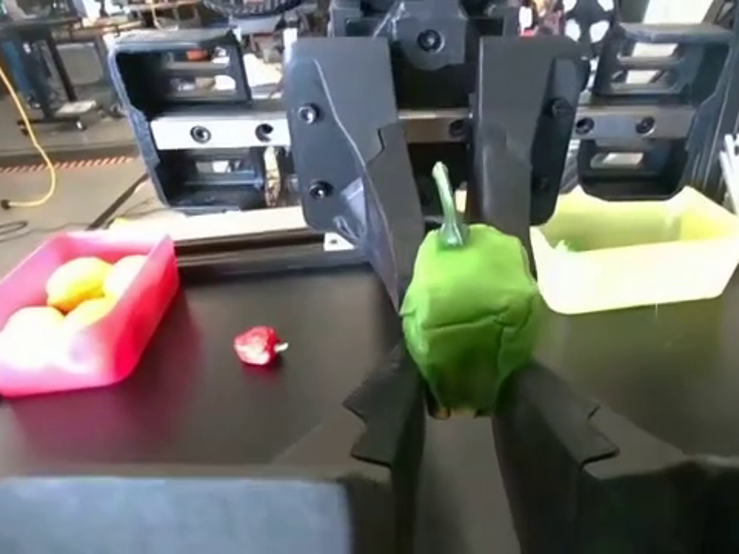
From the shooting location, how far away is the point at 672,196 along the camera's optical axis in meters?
0.174

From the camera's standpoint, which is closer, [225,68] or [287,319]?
[225,68]

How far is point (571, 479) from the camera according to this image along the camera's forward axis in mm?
61

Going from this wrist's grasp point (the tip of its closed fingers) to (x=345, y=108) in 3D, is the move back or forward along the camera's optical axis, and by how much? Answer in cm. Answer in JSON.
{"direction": "forward", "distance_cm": 2.0}

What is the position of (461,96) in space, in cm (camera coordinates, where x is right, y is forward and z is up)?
(2.9, 15.5, 5.7)

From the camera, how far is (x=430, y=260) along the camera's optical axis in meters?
0.090

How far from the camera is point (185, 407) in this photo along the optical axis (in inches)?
15.84

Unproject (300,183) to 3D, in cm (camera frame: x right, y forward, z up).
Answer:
(-2.0, 15.1, 2.8)

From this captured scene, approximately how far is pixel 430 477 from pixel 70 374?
0.303 m

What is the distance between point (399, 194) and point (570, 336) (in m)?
0.354

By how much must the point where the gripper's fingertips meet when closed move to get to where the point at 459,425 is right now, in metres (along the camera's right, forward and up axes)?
(0.044, 0.242, -0.086)

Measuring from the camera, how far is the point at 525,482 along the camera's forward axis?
78 millimetres

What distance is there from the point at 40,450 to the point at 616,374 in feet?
1.424

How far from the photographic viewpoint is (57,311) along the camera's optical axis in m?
0.468

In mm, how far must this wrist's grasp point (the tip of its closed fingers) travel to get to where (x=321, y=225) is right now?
72

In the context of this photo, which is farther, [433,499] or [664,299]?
[664,299]

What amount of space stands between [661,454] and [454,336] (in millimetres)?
37

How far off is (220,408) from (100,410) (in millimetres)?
99

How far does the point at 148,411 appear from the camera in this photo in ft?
1.320

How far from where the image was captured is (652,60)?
0.146 meters

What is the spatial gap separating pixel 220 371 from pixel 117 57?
327mm

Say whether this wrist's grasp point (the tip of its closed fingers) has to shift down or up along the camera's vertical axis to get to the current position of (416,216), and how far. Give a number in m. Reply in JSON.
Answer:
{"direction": "up", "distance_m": 0.034}

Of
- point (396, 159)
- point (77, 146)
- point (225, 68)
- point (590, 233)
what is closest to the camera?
point (396, 159)

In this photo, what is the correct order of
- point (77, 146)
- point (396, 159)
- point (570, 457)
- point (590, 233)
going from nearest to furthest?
point (570, 457) < point (396, 159) < point (590, 233) < point (77, 146)

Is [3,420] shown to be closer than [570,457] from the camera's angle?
No

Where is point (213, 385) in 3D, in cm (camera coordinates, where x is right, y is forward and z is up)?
(-12.7, 42.0, -8.9)

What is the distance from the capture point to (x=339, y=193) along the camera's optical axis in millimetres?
153
